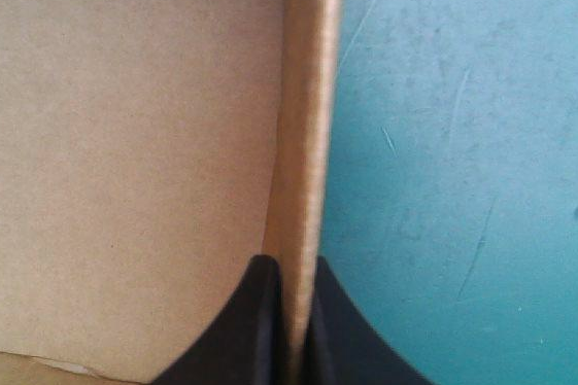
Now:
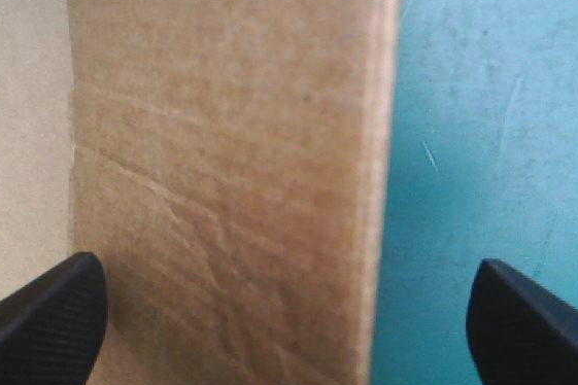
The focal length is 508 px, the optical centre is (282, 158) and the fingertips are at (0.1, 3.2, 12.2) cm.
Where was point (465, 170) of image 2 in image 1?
[419, 153]
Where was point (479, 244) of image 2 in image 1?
[431, 219]
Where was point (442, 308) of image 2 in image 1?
[398, 278]
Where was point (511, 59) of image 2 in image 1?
[459, 54]
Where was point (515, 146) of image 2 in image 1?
[463, 132]
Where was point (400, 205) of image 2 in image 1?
[361, 184]
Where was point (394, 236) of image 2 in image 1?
[356, 213]
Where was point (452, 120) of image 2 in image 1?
[409, 108]
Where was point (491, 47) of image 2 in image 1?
[443, 44]
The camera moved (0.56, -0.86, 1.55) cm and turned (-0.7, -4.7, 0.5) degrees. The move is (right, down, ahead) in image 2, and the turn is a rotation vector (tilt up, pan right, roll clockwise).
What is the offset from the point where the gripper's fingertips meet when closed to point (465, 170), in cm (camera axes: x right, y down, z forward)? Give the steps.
Match in image 1: (419, 153)
Lens distortion: small
Corrected for the turn = (419, 153) rotated by (0.7, 4.7, -0.5) degrees = (465, 145)
Parallax in y = 145 − 170 = -25 px
Pixels from centre = 145 − 158 = -13 px
Depth = (focal length × move down − pixels from centre × move ahead) / parallax = (508 × (-0.86) − (-13) × 1.55) / (-25) = (-436.88 − (-20.15)) / (-25) = -416.73 / (-25) = 16.7 cm
Right of the camera = (x − centre x) × depth / focal length = (465 − 282) × 16.7 / 508 = 6.0 cm
Down from the camera = (y − centre y) × depth / focal length = (170 − 158) × 16.7 / 508 = 0.4 cm
From the fingertips = (right, down, depth) − fingertips = (6.0, 0.4, 16.7) − (0.1, 3.2, 12.2) = (5.9, -2.8, 4.5) cm
Between the fingers? no
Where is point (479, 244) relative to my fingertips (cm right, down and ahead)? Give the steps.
Match in image 1: (431, 219)
Lens distortion: small
Corrected for the turn = (431, 219) rotated by (0.7, 4.7, -0.5) degrees = (478, 213)
Parallax in y = 213 − 244 = -31 px
Pixels from centre = 213 − 158 = 55 px
Depth = (focal length × move down − pixels from centre × move ahead) / parallax = (508 × (-0.86) − 55 × 1.55) / (-31) = (-436.88 − 85.25) / (-31) = -522.13 / (-31) = 16.8 cm
Right of the camera = (x − centre x) × depth / focal length = (479 − 282) × 16.8 / 508 = 6.5 cm
Down from the camera = (y − centre y) × depth / focal length = (244 − 158) × 16.8 / 508 = 2.8 cm
From the fingertips = (right, down, depth) − fingertips = (6.5, 2.8, 16.8) − (0.1, 3.2, 12.2) = (6.4, -0.4, 4.6) cm
Between the fingers? no
